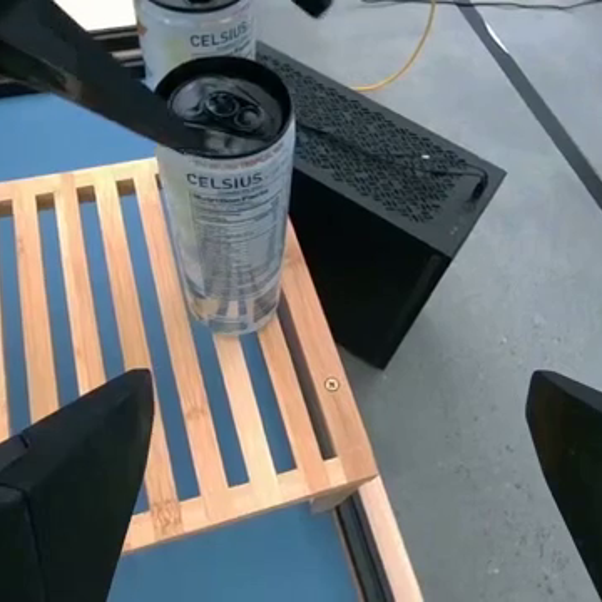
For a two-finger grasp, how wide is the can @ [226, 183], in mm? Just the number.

53

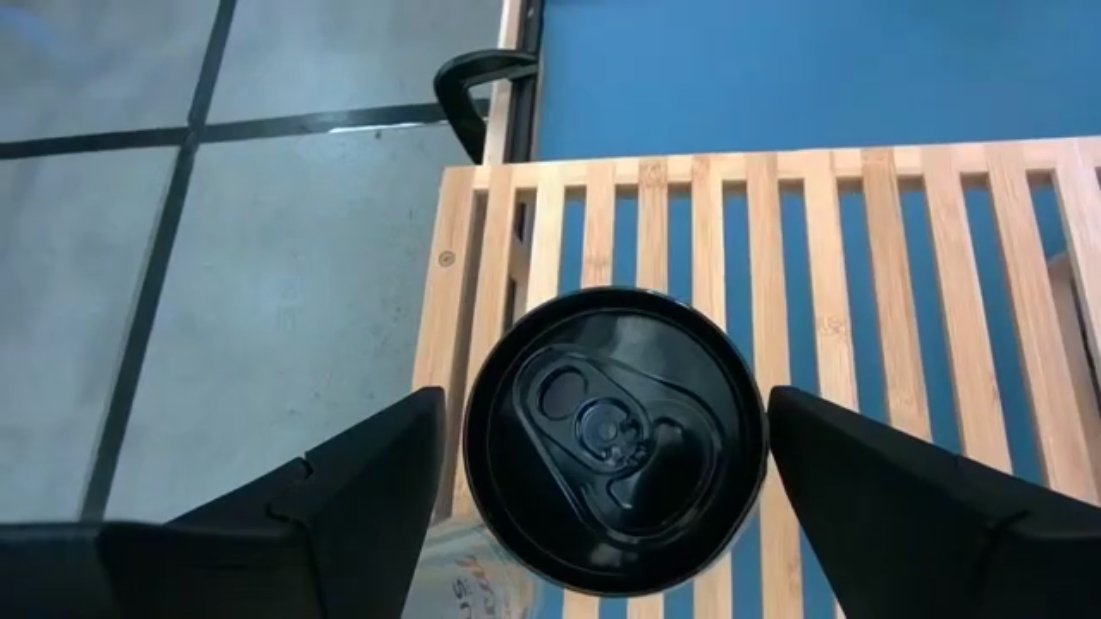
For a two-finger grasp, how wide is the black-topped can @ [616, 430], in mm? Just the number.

56

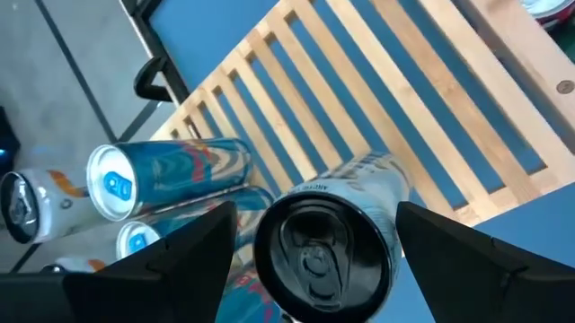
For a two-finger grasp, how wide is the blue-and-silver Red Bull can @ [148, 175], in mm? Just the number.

49

